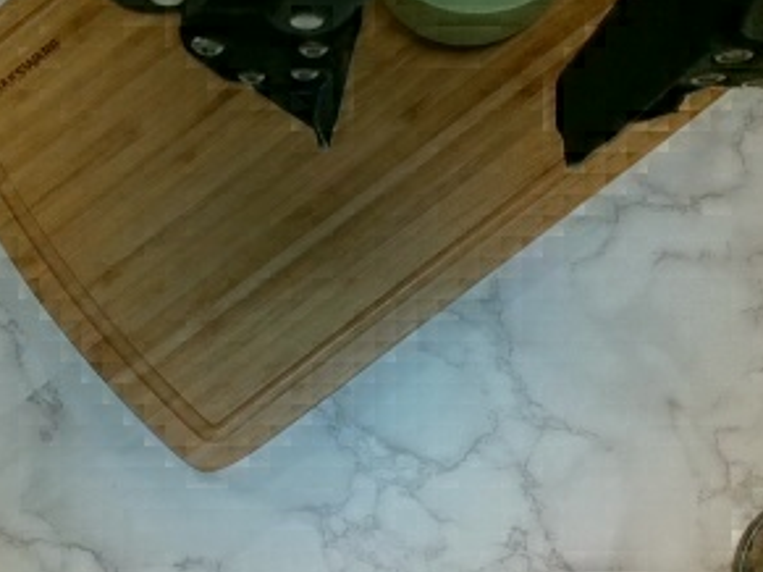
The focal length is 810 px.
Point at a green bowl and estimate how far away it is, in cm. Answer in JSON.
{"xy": [454, 14], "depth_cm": 40.7}
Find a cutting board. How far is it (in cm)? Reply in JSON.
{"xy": [237, 255], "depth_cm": 44.8}
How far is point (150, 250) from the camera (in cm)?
45.1
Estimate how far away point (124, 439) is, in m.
0.456
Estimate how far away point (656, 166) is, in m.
0.447
